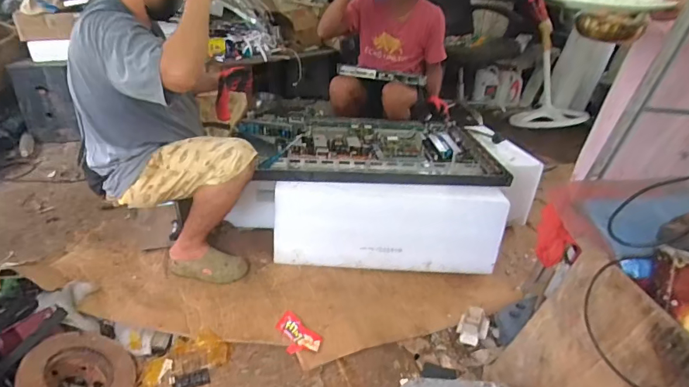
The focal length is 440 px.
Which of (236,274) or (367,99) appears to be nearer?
(236,274)

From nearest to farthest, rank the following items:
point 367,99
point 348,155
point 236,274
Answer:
point 236,274 → point 348,155 → point 367,99

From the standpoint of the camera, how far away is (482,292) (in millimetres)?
1578

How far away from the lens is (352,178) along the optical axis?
1.62 metres

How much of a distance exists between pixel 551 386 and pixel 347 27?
1920 mm

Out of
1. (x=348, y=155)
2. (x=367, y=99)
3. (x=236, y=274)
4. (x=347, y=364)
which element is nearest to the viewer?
(x=347, y=364)

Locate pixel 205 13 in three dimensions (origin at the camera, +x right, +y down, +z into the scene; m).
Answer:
(-0.368, -0.476, 1.162)

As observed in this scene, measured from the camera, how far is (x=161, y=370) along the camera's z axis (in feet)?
3.89

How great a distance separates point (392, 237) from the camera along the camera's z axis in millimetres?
1629

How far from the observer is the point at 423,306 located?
1483 mm

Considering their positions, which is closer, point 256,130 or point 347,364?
point 347,364

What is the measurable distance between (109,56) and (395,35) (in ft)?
5.07

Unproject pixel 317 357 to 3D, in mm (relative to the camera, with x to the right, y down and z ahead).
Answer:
(-76, 459, 1231)

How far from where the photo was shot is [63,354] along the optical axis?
3.617 feet

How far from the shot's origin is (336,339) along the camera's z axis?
1.28 meters

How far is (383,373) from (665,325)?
2.294 ft

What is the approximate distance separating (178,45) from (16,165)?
163.5 cm

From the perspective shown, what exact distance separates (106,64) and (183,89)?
0.27 meters

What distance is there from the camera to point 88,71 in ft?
4.09

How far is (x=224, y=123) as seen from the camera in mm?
1707

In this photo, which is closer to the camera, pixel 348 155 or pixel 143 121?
pixel 143 121

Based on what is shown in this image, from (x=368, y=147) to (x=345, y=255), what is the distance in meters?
0.43

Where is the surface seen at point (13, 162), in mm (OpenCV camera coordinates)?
(-1669, -158, 2218)
